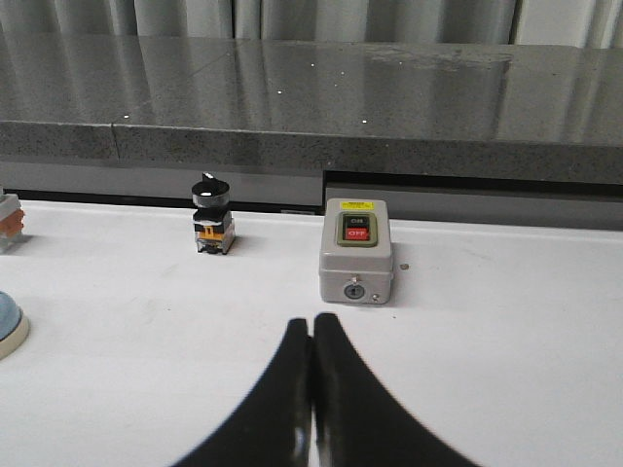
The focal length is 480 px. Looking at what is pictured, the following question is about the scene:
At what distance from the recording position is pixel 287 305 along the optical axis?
0.393 metres

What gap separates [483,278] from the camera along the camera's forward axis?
426 mm

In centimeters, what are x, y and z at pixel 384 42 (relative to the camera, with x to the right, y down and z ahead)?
(16.5, -39.4, 105.3)

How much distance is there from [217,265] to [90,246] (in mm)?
133

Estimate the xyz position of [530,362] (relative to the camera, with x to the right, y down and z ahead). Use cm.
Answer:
(15.5, 9.8, 33.9)

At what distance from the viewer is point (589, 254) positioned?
0.461m

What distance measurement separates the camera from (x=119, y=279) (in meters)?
0.423

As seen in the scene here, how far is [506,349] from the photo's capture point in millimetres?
349

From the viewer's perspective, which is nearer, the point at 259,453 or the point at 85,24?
the point at 259,453

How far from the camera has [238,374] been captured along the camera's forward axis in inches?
12.93

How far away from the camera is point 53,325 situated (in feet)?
1.220

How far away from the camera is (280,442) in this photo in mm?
65

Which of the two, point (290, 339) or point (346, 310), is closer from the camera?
point (290, 339)

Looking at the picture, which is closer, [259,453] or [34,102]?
[259,453]

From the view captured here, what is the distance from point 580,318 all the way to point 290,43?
789mm

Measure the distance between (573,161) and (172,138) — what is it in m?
0.393

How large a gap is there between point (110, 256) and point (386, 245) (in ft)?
0.857
